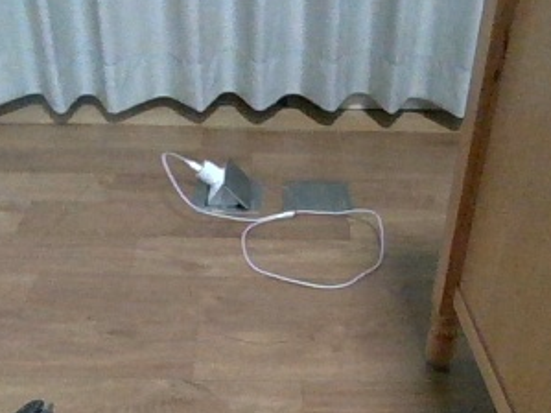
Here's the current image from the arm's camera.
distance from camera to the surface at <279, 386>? 90.0 cm.
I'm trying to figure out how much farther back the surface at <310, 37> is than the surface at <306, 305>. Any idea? 54.9 cm.
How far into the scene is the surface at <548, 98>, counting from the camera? 58.4 cm.
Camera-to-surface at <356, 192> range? 137.9 cm.
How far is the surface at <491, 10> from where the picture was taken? 70.3 cm.
